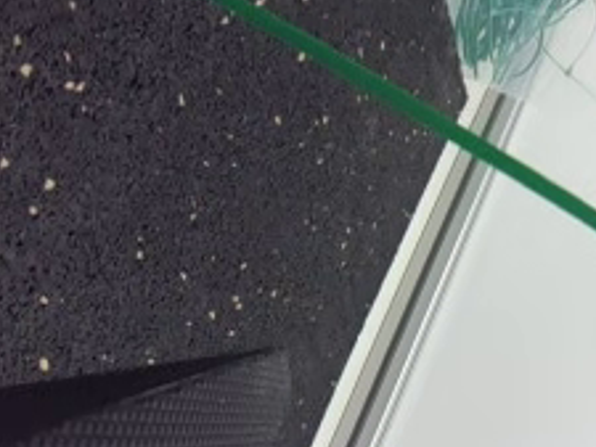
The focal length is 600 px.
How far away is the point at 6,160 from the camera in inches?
7.43

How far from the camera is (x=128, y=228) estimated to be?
25.0cm

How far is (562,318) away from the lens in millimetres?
561

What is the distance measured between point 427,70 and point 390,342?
0.878 feet

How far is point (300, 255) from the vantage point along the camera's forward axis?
0.379m

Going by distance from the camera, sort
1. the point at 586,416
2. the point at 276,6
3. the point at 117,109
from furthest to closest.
the point at 586,416 > the point at 276,6 > the point at 117,109

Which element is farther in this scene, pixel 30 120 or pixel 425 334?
pixel 425 334

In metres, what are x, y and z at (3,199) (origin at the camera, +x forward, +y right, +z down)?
(0.192, -0.104, -0.007)

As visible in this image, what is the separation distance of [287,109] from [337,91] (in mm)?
50

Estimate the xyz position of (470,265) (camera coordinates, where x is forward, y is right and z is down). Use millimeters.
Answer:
(621, 182, 46)

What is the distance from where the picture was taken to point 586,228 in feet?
1.923

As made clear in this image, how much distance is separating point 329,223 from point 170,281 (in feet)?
0.485

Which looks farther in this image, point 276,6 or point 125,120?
point 276,6

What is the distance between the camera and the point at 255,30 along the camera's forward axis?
0.905ft

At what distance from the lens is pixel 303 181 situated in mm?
358

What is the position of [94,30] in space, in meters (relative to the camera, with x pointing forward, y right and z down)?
(0.202, -0.077, -0.067)

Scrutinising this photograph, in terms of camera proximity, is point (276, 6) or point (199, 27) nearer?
point (199, 27)

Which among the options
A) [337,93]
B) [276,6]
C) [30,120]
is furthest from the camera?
[337,93]

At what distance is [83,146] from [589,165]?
0.570 m

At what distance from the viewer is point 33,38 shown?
0.595 ft

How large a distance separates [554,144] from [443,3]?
28.2 cm

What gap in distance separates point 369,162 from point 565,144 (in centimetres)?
33.4

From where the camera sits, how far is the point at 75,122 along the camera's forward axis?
209 millimetres
